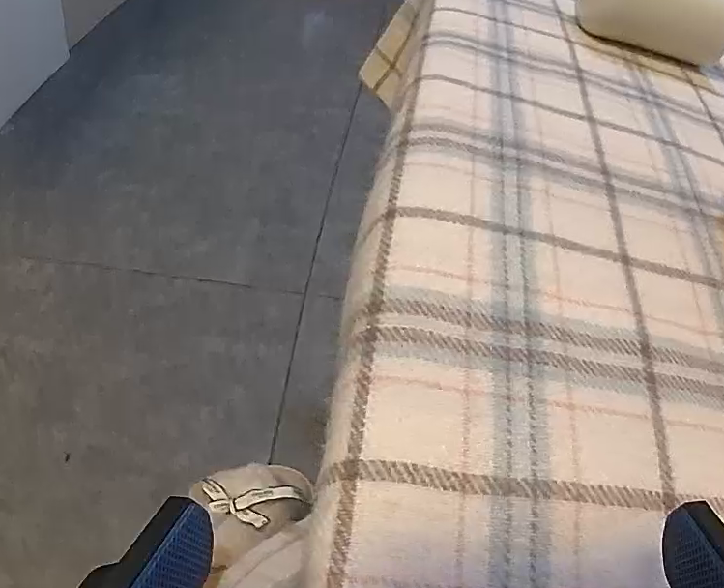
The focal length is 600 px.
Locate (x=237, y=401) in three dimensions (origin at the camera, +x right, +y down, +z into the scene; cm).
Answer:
(-16.0, 13.4, 73.7)

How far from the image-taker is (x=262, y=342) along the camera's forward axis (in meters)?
0.799

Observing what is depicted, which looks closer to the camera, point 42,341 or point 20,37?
point 42,341

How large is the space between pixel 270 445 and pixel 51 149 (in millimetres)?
780

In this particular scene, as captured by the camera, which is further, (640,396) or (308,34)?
(308,34)

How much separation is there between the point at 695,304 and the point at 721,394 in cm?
4.2

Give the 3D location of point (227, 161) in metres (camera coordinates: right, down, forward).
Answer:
(-0.248, -0.241, 1.053)

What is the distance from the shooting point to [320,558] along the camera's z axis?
0.136m

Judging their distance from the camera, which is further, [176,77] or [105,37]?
[105,37]

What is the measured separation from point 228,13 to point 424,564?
1.653 metres

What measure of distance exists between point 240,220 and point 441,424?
0.834 metres

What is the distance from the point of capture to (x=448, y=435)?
15.9 centimetres

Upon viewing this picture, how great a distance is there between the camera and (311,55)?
135.2 centimetres

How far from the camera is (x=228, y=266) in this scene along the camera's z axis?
88.4 cm

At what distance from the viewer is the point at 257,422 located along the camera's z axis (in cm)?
72.0

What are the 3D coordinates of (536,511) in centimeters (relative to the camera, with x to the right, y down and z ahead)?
(4.6, 5.8, 14.5)

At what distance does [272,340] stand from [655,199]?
2.044 ft

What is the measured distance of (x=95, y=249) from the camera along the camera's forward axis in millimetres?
886

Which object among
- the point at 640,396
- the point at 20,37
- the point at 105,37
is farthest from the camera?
the point at 105,37

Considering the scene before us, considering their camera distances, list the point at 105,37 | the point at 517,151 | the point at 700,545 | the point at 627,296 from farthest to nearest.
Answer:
1. the point at 105,37
2. the point at 517,151
3. the point at 627,296
4. the point at 700,545

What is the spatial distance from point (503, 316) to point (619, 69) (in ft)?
0.801

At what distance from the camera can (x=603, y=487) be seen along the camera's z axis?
151 mm

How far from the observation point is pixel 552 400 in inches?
6.67
